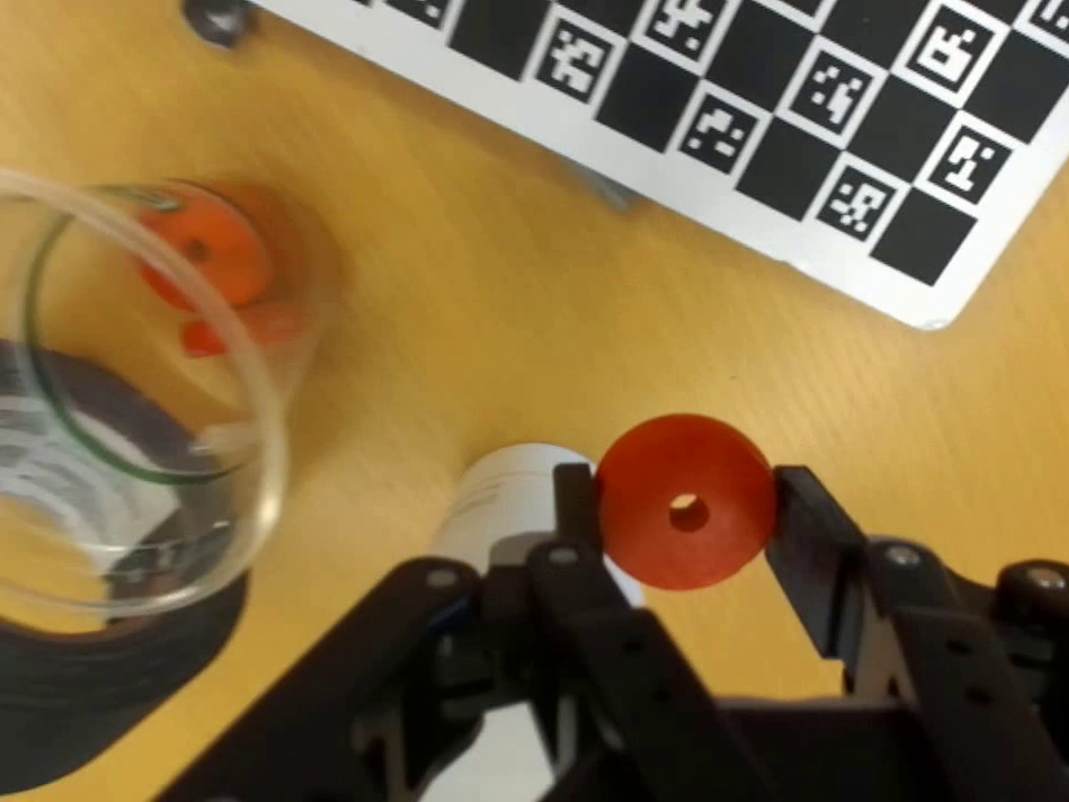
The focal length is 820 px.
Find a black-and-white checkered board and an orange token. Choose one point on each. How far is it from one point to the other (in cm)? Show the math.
Black-and-white checkered board: at (852, 129), depth ≈ 20.4 cm
Orange token: at (684, 471), depth ≈ 15.9 cm
Offset in the image plane ≈ 9.6 cm
Depth offset = 20.4 - 15.9 = 4.5 cm
Straight-line distance = sqrt(offset in the image plane^2 + depth offset^2) = sqrt(9.6^2 + 4.5^2) = 10.6 cm
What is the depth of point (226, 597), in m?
0.252
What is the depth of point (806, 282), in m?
0.242
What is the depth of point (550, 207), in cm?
23.8
